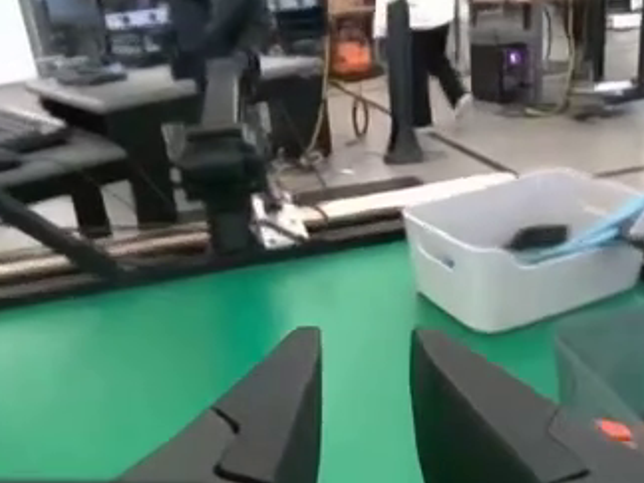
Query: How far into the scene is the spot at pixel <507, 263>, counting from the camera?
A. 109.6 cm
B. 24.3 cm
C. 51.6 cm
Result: C.
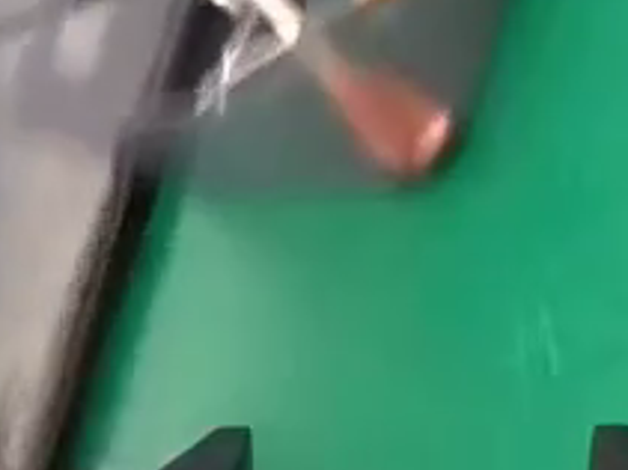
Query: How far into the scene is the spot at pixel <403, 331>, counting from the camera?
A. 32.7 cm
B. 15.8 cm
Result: A.
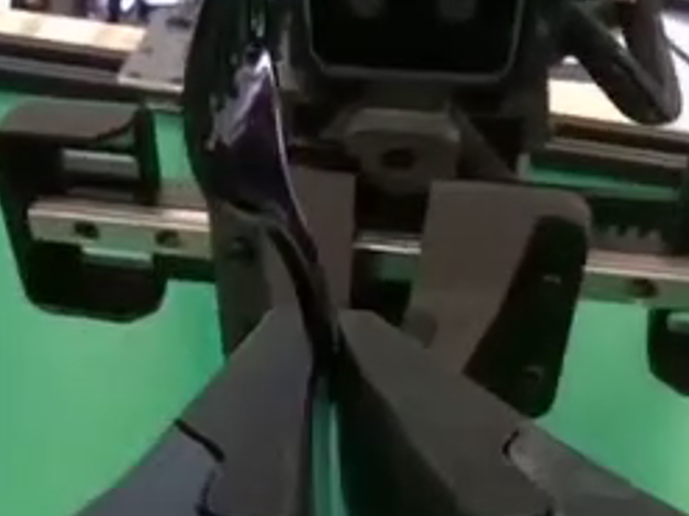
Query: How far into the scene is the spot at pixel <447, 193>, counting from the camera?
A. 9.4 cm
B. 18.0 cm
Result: B.
